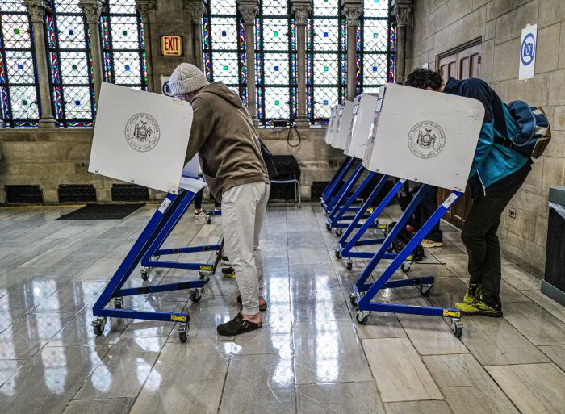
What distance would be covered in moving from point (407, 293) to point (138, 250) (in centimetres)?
183

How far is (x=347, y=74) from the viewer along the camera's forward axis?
7.00m

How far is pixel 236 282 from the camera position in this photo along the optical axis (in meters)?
3.44

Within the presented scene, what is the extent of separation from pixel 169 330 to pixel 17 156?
17.9 ft

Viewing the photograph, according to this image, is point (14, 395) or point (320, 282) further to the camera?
point (320, 282)

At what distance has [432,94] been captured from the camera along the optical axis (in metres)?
2.42

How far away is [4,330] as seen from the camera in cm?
268

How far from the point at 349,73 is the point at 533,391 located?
18.7 feet

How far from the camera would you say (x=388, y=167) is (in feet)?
8.29

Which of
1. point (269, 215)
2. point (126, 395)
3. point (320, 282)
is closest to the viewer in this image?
point (126, 395)

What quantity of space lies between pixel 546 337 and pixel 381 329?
35.3 inches

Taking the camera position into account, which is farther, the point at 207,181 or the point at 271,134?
the point at 271,134

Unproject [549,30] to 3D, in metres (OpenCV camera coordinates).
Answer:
(1.96, -1.30, 3.32)

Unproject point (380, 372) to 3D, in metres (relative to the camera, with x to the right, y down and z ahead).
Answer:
(0.47, 0.80, 2.17)

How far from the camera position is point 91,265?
3900 millimetres

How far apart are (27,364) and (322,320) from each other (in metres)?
1.61

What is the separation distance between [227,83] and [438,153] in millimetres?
5169

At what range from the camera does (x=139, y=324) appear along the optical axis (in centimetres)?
273

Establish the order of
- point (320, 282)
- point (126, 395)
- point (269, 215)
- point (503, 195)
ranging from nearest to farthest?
1. point (126, 395)
2. point (503, 195)
3. point (320, 282)
4. point (269, 215)

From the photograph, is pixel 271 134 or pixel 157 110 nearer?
pixel 157 110

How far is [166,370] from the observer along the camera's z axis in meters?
2.21

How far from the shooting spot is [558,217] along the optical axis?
2.96 m

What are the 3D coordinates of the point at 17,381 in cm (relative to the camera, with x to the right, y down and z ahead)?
(-126, 83, 215)
